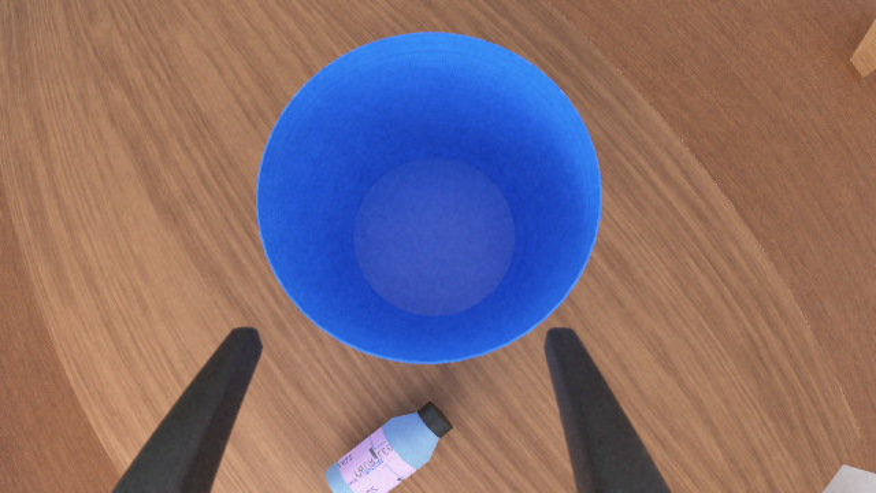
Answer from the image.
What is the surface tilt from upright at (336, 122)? 5°.
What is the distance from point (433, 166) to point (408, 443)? 23.9 centimeters.
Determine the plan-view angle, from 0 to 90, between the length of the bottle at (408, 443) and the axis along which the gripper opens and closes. 40°.
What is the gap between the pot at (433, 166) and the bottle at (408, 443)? 5.9 centimeters.
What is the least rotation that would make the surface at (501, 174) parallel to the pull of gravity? 21°.
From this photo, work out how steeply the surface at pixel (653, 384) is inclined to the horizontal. 0°.
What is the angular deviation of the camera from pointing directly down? 10°.
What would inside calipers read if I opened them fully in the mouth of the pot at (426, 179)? 19.4 centimeters.
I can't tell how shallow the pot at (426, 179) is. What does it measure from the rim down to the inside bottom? 15.4 centimeters.
